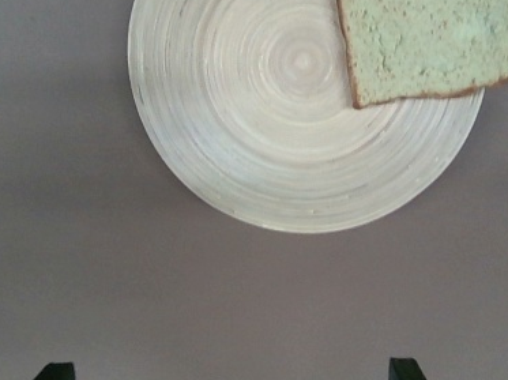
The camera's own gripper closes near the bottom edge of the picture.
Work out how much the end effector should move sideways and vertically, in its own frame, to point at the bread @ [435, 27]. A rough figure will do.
14 centimeters to the right / 15 centimeters up.
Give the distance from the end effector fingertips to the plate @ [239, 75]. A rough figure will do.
34 centimeters.
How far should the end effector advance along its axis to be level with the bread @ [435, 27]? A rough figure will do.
26 centimeters.
